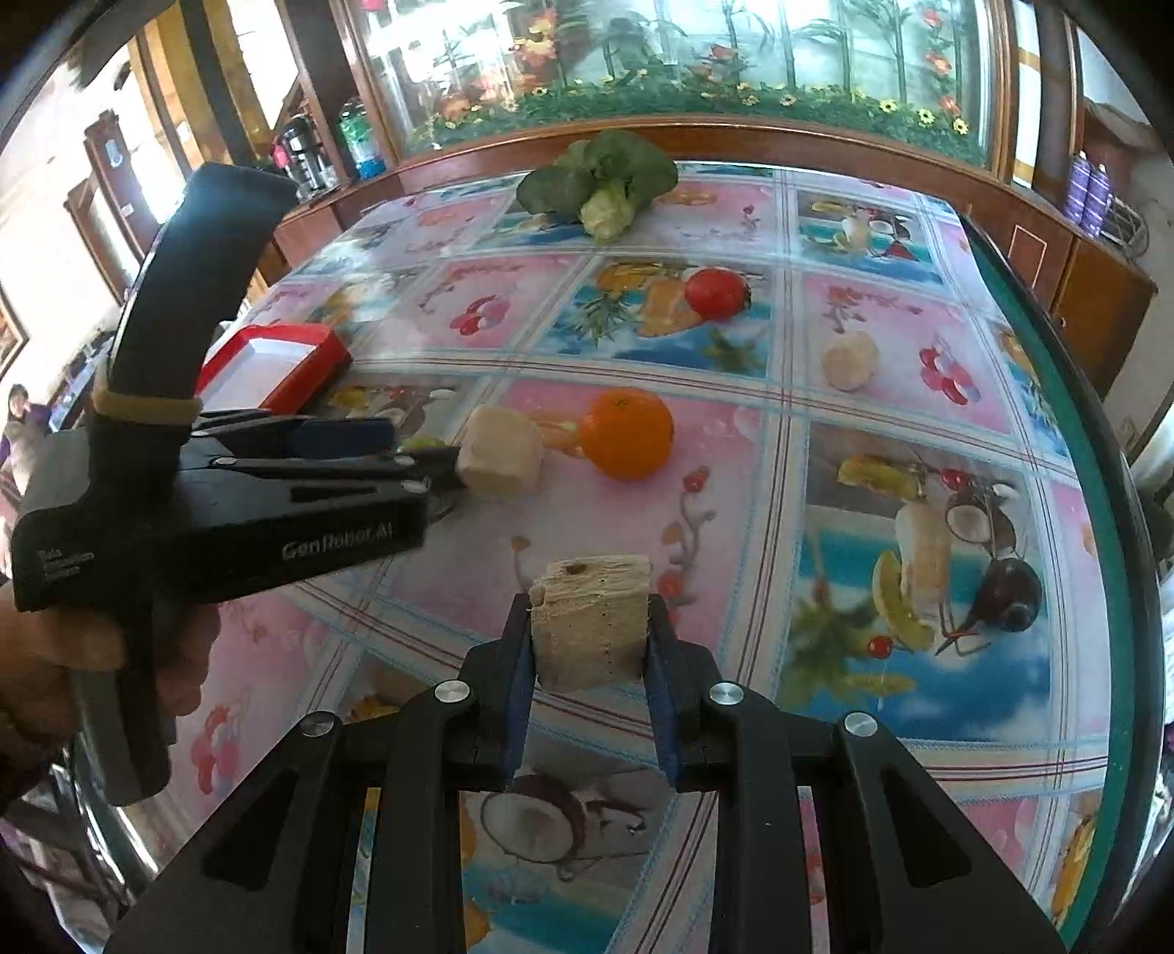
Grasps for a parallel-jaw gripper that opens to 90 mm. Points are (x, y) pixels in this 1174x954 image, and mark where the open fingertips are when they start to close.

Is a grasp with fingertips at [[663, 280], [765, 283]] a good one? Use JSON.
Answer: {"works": false, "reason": "misses"}

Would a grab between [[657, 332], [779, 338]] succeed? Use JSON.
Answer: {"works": false, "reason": "misses"}

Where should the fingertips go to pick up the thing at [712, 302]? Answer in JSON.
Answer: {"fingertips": [[661, 308], [771, 308]]}

